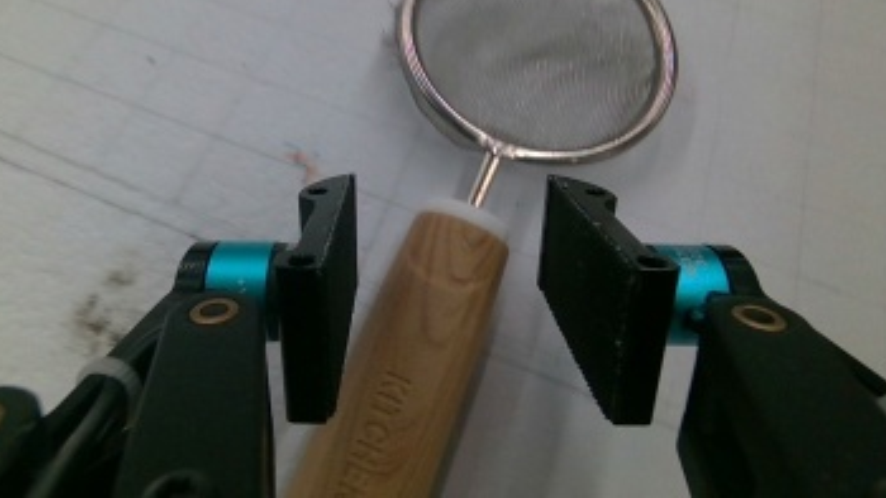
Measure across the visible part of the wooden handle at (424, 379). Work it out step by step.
Real size ≈ 2.3 cm
Edges: (356, 349), (465, 397)
Apparent size = √((465 - 356)² + (397 - 349)²) = 119 px
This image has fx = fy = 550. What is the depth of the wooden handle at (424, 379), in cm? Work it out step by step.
Distance = focal length × real size / apparent size = 550 × 2.3 / 119 = 10.6 cm
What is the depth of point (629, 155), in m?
0.142
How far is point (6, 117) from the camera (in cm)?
14.1
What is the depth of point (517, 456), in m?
0.113
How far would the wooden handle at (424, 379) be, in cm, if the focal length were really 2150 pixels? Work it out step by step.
Distance = focal length × real size / apparent size = 2150 × 2.3 / 119 = 41.6 cm
